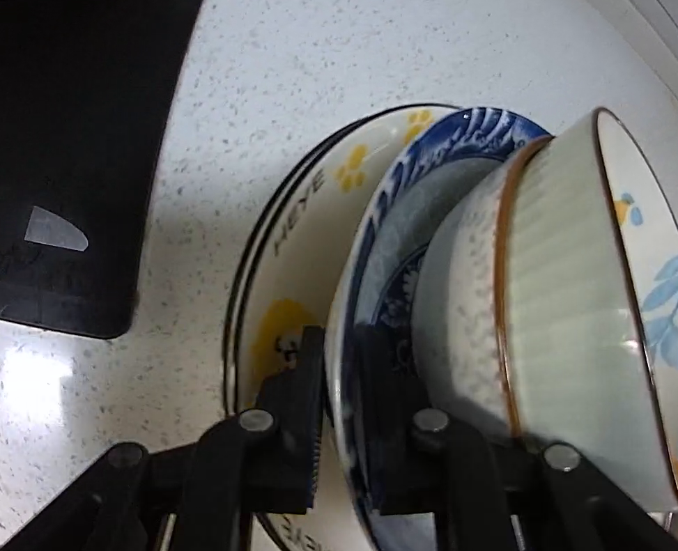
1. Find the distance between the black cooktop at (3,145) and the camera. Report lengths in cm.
12.4 cm
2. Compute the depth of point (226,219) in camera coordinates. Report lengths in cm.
17.2 cm
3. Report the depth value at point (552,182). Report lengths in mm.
91 mm
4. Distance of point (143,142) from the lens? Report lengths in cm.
15.3 cm
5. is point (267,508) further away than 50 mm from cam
Yes
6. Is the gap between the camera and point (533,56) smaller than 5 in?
No
